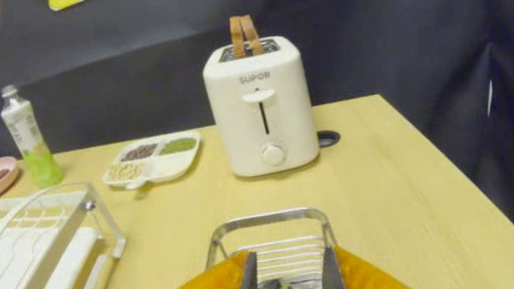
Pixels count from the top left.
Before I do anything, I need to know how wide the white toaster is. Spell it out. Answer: Eleven centimetres
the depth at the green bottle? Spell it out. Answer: Forty-two centimetres
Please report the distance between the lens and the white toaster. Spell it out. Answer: Thirty-six centimetres
